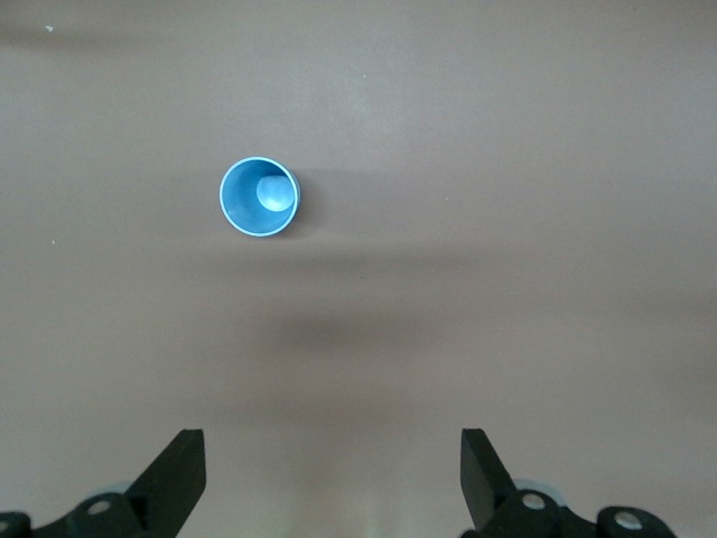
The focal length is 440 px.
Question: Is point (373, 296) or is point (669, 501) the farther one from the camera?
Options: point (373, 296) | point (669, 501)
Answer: point (669, 501)

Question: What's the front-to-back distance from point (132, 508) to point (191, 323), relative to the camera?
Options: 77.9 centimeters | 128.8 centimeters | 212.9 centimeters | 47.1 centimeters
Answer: 47.1 centimeters

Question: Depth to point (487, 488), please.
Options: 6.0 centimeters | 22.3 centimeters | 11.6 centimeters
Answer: 11.6 centimeters

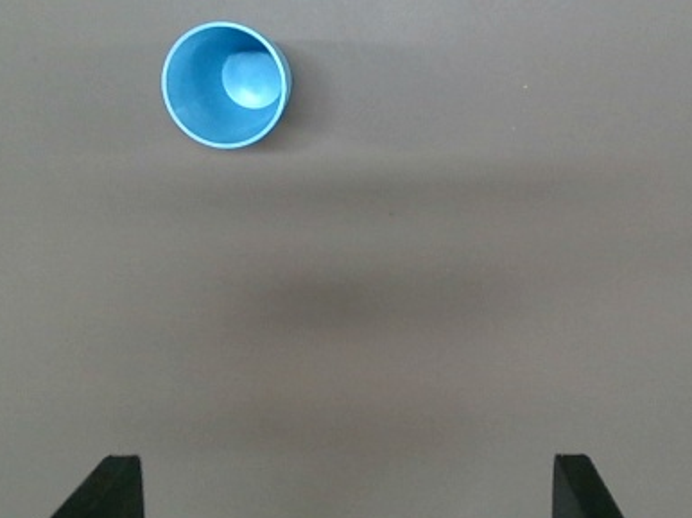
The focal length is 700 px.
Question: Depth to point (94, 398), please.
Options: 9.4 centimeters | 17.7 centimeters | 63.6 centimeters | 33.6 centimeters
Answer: 63.6 centimeters

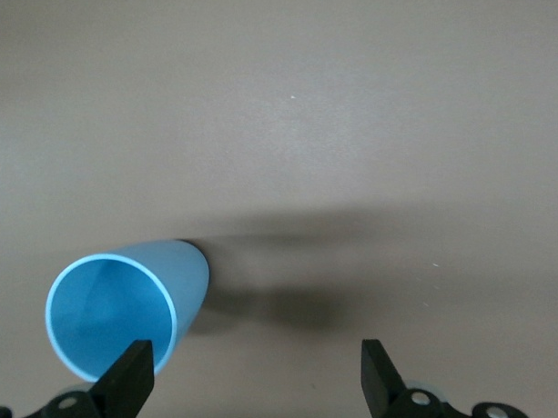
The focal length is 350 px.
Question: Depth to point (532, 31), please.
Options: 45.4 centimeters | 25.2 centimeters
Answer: 25.2 centimeters

